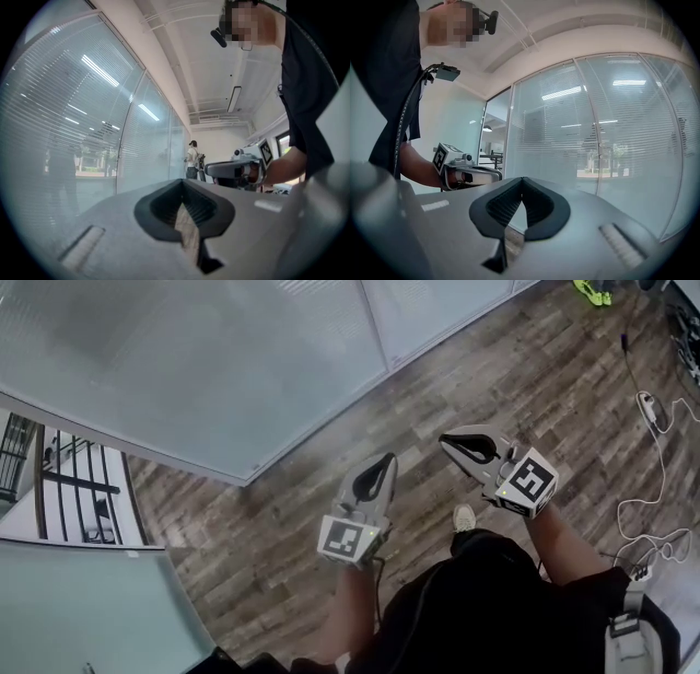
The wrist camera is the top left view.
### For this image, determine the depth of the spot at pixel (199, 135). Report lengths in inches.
145.4 inches

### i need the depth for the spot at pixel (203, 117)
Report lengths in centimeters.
340.1 centimeters

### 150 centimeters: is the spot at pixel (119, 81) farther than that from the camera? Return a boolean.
False

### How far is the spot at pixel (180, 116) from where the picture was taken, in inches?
94.9 inches

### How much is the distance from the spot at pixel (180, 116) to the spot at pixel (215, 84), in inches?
63.1 inches

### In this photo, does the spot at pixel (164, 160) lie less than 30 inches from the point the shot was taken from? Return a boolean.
False

